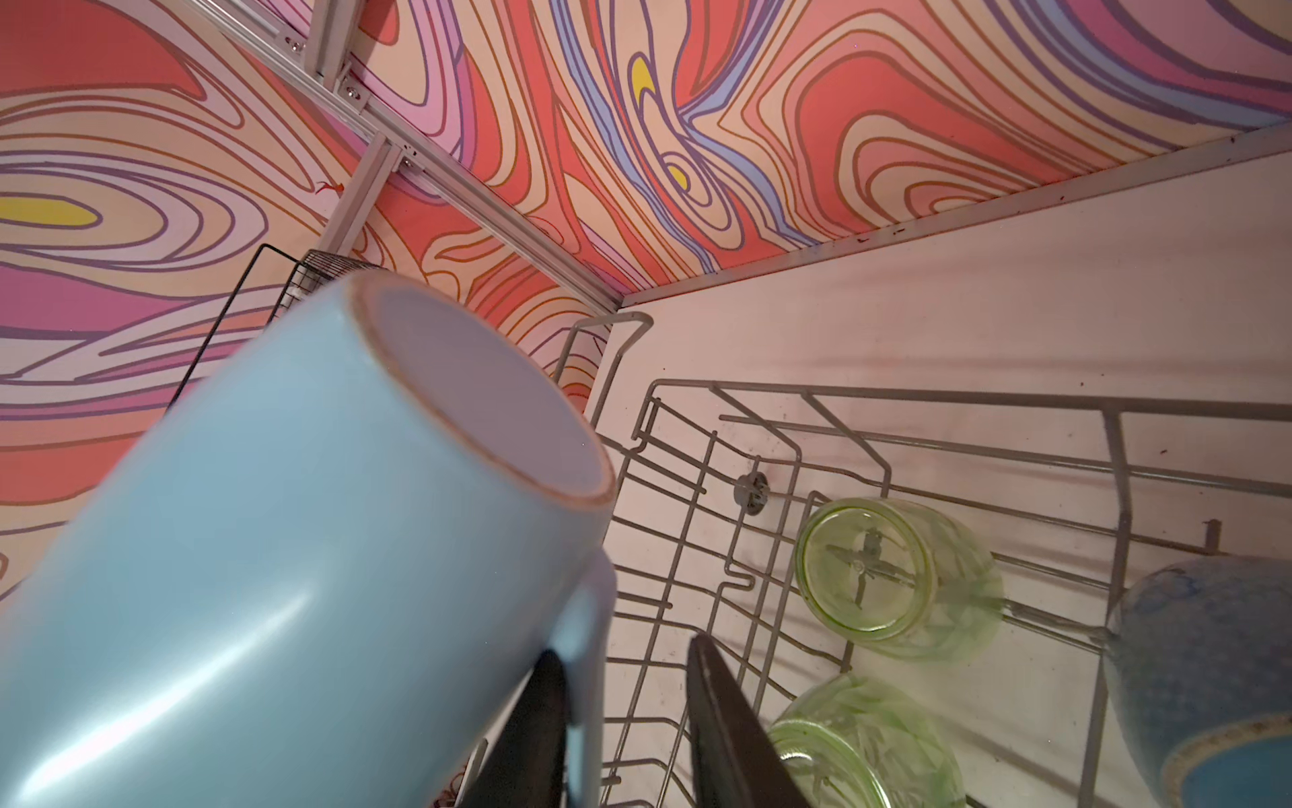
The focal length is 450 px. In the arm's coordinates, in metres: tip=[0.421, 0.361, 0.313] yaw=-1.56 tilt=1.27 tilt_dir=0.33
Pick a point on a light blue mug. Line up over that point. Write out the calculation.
Light blue mug: at (280, 524)
Where the gripper would land: (614, 661)
Gap right in the picture ≈ 0.009 m (as if seen from straight overhead; perspective puts the point's pixel left of the landing spot)
Gap up in the picture ≈ 0.005 m
Picture right, in the arm's axes = (cos(yaw), sin(yaw)) = (cos(-1.56), sin(-1.56)) = (0.011, -1.000)
Picture up, in the arm's axes = (-sin(yaw), cos(yaw)) = (1.000, 0.011)
Move = gap right · picture right + gap up · picture up = 0.009 · (0.011, -1.000) + 0.005 · (1.000, 0.011) = (0.005, -0.009) m
Goal = tip + move = (0.421, 0.361) + (0.005, -0.009) = (0.426, 0.352) m
Distance to move = √(0.005² + (-0.009)²) = 0.010 m
Lined up before the move (within 0.02 m)? 0.010 < 0.02, so yes
